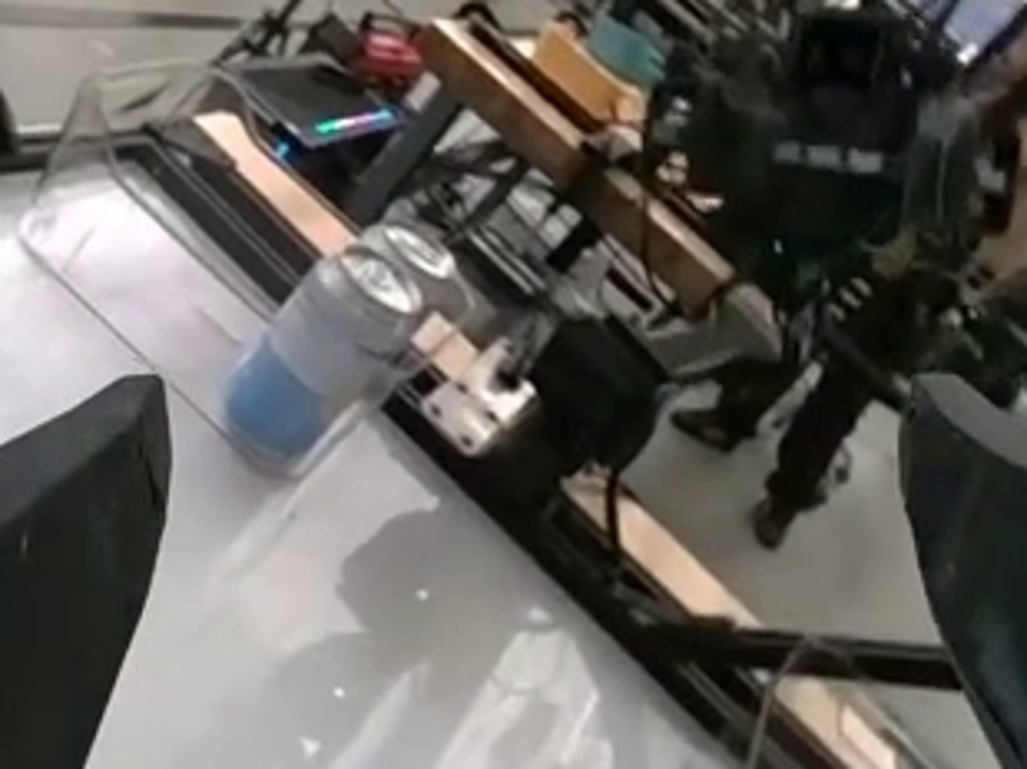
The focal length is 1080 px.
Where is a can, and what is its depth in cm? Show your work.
Location: (329, 346)
Edge pixels: (238, 442), (407, 273)
Size in the image = sqrt((407 - 238)^2 + (442 - 273)^2) = 239 px
Physical size: about 13.9 cm
Distance from the camera = focal length * physical size / size in the image = 1080 * 13.9 / 239 = 62.8 cm
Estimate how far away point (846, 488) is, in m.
3.572
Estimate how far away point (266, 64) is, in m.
2.044
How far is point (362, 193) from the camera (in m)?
1.972
